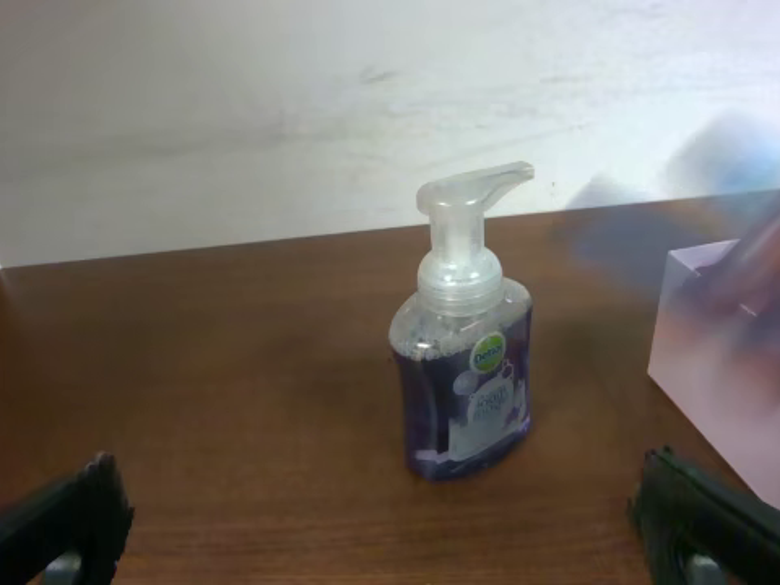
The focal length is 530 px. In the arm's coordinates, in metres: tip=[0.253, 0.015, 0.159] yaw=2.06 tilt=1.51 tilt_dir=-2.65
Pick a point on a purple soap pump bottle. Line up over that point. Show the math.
Purple soap pump bottle: at (465, 366)
Going straight down, the gripper lands: below the picture
Offset right in the picture: about 0.031 m
Offset up in the picture: about 0.145 m
Picture right, in the arm's axes = (cos(yaw), sin(yaw)) = (cos(2.06), sin(2.06)) = (-0.470, 0.883)
Picture up, in the arm's axes = (-sin(yaw), cos(yaw)) = (-0.883, -0.470)
Move = offset right * picture right + offset up * picture up = 0.031 * (-0.470, 0.883) + 0.145 * (-0.883, -0.470) = (-0.143, -0.041) m
Goal = tip + move = (0.253, 0.015) + (-0.143, -0.041) = (0.110, -0.026) m
Distance to move = sqrt((-0.143)^2 + (-0.041)^2) = 0.149 m
Lined up before the move (within 0.02 m)? 0.149 >= 0.02, so no
